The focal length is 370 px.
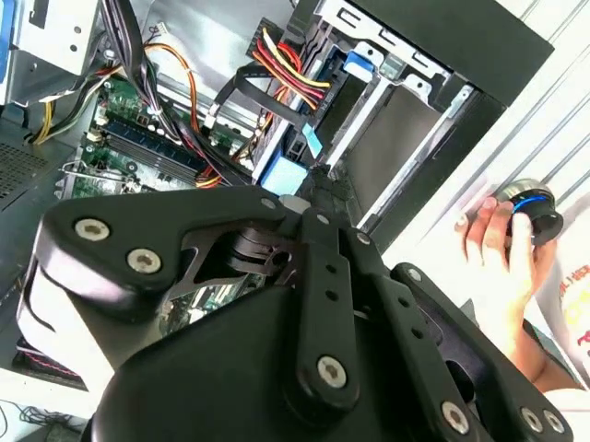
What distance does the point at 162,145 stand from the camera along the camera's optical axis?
357 millimetres

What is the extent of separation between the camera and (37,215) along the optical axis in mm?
352

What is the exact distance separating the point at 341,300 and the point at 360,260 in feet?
0.115

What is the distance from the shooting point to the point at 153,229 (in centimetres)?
8.0

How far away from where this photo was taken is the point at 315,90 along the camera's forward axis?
212 millimetres

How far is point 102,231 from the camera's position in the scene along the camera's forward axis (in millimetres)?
72

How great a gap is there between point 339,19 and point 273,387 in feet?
0.587

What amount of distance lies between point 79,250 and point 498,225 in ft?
1.444

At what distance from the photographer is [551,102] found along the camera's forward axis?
1.247 ft

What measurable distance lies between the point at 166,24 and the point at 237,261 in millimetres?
304

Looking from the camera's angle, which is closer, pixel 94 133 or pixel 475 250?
pixel 94 133

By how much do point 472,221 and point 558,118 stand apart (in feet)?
0.469

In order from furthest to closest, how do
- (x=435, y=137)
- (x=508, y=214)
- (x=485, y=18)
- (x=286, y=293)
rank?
(x=508, y=214)
(x=435, y=137)
(x=485, y=18)
(x=286, y=293)

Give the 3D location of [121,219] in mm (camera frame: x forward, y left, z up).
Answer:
(78, 37, 0)

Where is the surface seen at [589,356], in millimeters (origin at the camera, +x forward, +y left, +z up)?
(529, -433, -202)

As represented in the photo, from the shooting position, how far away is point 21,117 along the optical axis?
0.362 meters

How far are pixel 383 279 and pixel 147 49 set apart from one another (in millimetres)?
312

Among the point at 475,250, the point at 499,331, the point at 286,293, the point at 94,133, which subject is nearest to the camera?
the point at 286,293

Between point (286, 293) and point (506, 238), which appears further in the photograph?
point (506, 238)

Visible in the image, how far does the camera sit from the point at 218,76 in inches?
13.99

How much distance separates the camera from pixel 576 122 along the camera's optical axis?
393 millimetres

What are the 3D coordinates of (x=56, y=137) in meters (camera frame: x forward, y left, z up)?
(0.375, 0.245, 0.084)
